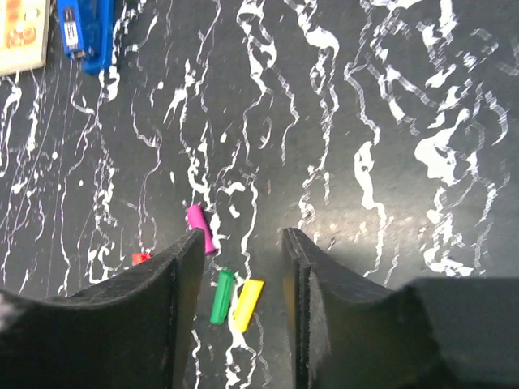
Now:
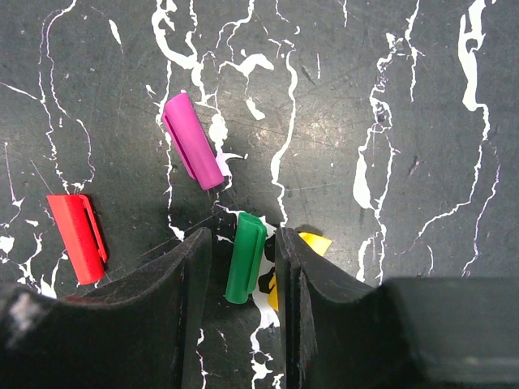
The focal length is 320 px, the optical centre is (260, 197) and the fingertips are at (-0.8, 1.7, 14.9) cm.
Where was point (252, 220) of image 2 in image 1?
[227, 271]
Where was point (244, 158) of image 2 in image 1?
[227, 239]
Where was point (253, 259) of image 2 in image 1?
[225, 296]
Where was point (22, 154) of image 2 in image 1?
[127, 235]
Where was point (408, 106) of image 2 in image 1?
[324, 207]
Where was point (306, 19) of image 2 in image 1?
[263, 163]
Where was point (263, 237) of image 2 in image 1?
[233, 283]
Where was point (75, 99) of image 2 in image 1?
[152, 208]
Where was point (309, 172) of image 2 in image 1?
[263, 246]
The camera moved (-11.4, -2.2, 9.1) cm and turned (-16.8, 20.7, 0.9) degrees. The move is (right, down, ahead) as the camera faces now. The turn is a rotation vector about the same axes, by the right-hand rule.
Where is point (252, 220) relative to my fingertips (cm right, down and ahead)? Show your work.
In image 1: (227, 271)
Lens distortion: small
With the camera's turn undone = (227, 271) rotated by (16.8, -20.7, -0.9) degrees = (102, 179)
Shift in x = 102 - 252 = -150 px
Pixels from centre = 102 - 260 = -158 px
Depth = (focal length * move right - pixels from centre * move ahead) / shift = (320 * (-11.4) - (-158) * 9.1) / (-150) = (-3648 - (-1437.8)) / (-150) = -2210.2 / (-150) = 14.7 cm
Right of the camera = (x - centre x) * depth / focal length = (252 - 260) * 14.7 / 320 = -0.4 cm
Down from the camera = (y - centre y) * depth / focal length = (220 - 197) * 14.7 / 320 = 1.1 cm
From the fingertips = (right, down, depth) - fingertips = (-0.4, 1.1, 14.7) - (-0.8, 1.7, 14.9) = (0.4, -0.6, -0.2) cm
Would the fingertips close on that exact spot? yes
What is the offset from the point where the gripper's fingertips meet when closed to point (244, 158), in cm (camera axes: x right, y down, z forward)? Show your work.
In image 1: (227, 239)
Lens distortion: small
With the camera's turn undone = (227, 239) rotated by (16.8, -20.7, -0.9) degrees = (98, 144)
Shift in x = 98 - 244 = -146 px
Pixels from centre = 98 - 260 = -162 px
Depth = (focal length * move right - pixels from centre * move ahead) / shift = (320 * (-11.4) - (-162) * 9.1) / (-146) = (-3648 - (-1474.2)) / (-146) = -2173.8 / (-146) = 14.9 cm
Right of the camera = (x - centre x) * depth / focal length = (244 - 260) * 14.9 / 320 = -0.7 cm
Down from the camera = (y - centre y) * depth / focal length = (158 - 197) * 14.9 / 320 = -1.8 cm
From the fingertips = (right, down, depth) - fingertips = (-0.7, -1.8, 14.9) - (-0.8, 1.7, 14.9) = (0.1, -3.5, 0.0) cm
Would the fingertips close on that exact spot? no
